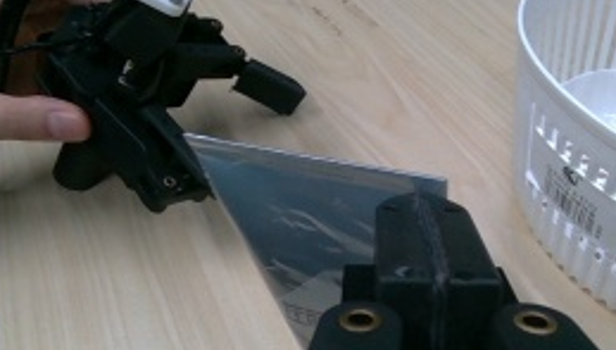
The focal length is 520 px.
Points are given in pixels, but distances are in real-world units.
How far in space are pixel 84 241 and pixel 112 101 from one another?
4.03 inches

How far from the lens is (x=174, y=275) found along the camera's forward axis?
279 millimetres

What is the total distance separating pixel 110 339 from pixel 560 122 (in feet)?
0.746

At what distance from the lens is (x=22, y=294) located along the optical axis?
0.293 m

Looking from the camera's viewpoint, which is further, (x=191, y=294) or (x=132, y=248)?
(x=132, y=248)

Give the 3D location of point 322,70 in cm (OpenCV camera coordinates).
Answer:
(1.1, -7.4, 37.1)

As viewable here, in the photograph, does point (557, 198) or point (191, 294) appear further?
point (191, 294)

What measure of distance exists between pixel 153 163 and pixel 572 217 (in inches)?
7.08

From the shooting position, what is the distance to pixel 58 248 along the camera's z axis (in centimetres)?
31.0

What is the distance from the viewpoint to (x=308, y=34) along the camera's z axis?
0.402 metres

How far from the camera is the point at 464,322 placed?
7.4cm

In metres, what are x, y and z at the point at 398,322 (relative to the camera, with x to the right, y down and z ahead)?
(0.012, 0.020, 0.068)

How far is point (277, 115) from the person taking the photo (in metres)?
0.349

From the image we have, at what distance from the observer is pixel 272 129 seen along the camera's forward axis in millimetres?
341

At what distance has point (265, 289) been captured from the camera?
0.261 m

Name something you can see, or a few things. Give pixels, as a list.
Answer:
- pouch [317,225]

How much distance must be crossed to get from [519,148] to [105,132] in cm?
18.7
